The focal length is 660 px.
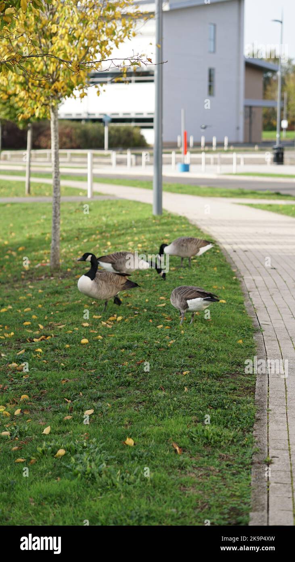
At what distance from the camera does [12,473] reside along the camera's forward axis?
4516 millimetres

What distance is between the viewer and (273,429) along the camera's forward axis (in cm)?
498

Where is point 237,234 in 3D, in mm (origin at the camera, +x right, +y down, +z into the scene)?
(2010, -1046, 14719)

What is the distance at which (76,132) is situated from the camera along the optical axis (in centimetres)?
5378

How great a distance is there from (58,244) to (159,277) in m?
2.29

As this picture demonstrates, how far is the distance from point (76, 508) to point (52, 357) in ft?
10.4

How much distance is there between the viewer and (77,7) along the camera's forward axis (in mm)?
10984

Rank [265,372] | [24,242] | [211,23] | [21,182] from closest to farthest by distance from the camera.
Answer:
[265,372] < [24,242] < [21,182] < [211,23]

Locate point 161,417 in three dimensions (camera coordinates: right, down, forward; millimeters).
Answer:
(114, 1101, 5289)

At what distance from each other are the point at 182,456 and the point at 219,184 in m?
23.9

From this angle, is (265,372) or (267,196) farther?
(267,196)

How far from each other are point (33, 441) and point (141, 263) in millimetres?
4672

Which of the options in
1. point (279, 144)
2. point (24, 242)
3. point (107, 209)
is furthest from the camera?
point (279, 144)

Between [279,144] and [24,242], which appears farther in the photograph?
[279,144]

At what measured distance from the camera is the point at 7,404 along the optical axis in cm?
583

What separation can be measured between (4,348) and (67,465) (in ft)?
10.9

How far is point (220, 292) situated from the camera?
927 cm

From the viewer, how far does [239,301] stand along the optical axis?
351 inches

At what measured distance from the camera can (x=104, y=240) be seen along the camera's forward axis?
13844mm

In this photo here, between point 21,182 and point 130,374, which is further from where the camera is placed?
point 21,182

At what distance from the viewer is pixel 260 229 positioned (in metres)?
15.3

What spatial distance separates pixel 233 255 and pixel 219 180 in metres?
18.6

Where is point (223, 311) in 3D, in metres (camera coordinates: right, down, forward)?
(0.96, 0.38, 8.34)
